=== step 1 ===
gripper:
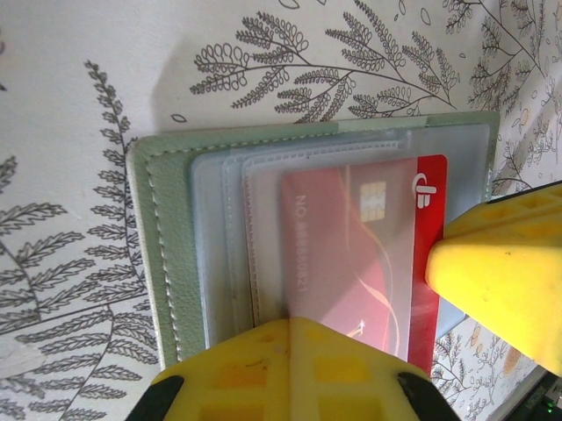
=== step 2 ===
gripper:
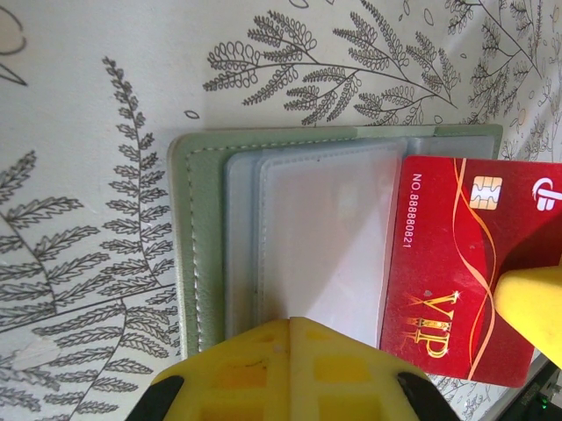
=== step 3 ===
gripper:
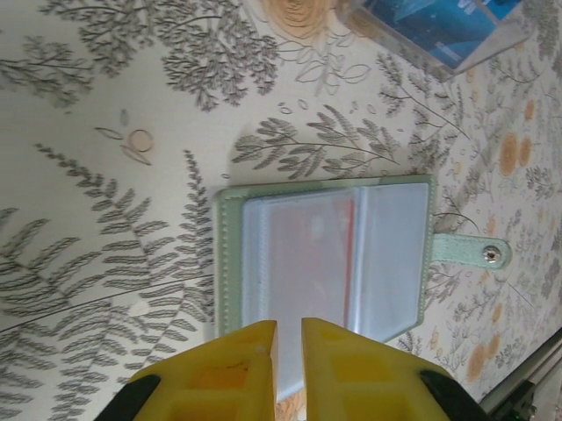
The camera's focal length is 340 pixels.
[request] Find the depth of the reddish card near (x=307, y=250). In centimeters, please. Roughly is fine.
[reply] 15 cm
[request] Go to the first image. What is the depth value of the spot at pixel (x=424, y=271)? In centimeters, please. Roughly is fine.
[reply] 13 cm
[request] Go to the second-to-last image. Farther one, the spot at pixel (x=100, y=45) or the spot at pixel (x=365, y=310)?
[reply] the spot at pixel (x=365, y=310)
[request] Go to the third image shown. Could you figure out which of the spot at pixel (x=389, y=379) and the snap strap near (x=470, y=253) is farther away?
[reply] the snap strap near (x=470, y=253)
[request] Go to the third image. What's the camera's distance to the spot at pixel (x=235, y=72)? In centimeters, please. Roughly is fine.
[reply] 13 cm
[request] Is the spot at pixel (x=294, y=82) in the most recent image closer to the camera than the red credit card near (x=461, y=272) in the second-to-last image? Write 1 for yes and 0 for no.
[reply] 0
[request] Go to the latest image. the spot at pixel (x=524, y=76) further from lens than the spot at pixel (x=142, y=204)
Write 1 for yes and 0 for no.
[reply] 1
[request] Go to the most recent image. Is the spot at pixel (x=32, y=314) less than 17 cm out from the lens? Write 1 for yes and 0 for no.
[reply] 1
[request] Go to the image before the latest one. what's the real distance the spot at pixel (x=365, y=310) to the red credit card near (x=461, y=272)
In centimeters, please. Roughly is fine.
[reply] 4 cm
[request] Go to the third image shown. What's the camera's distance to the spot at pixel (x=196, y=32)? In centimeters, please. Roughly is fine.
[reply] 12 cm
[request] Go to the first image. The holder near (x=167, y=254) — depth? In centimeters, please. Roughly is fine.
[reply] 8 cm
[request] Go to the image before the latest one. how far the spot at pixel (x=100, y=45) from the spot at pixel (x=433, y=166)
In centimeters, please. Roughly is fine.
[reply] 10 cm
